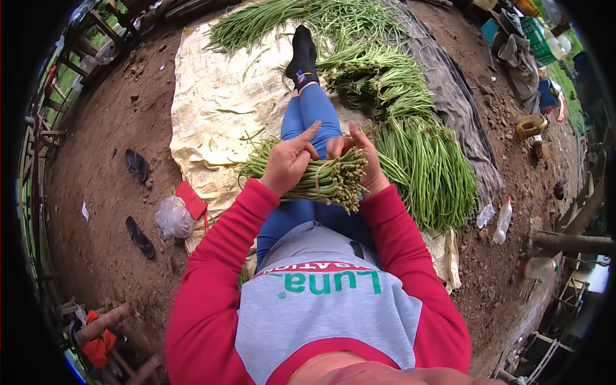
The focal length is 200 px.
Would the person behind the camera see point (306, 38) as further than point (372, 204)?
Yes

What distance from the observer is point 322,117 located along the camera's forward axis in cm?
59.0

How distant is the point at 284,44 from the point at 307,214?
2.669ft

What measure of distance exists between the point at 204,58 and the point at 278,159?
0.926 metres

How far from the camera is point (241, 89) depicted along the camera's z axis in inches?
29.71

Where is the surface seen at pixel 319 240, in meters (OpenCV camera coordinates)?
(0.002, 0.109, 0.423)

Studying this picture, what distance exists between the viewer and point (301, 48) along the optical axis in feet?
2.011

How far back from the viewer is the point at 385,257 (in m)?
0.391

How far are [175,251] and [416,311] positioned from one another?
0.956 m

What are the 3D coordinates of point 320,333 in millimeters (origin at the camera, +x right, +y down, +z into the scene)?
(2, 160, 178)

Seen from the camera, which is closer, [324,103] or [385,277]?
[385,277]

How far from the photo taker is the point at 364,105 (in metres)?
0.783

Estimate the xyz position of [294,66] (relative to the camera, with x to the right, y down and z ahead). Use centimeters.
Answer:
(-9.2, -46.5, 63.6)

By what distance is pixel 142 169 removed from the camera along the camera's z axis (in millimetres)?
697

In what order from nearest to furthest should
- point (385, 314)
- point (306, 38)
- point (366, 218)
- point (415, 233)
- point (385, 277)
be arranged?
point (385, 314)
point (385, 277)
point (415, 233)
point (366, 218)
point (306, 38)

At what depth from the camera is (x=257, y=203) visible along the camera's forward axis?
1.110 ft

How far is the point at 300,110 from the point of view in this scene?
0.634 m

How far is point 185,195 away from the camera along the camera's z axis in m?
0.708

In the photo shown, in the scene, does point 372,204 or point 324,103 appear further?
point 324,103

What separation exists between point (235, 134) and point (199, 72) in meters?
0.442

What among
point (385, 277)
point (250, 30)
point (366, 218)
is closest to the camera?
point (385, 277)

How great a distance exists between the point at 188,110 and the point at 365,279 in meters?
0.976

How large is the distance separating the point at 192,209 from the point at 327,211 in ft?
1.938
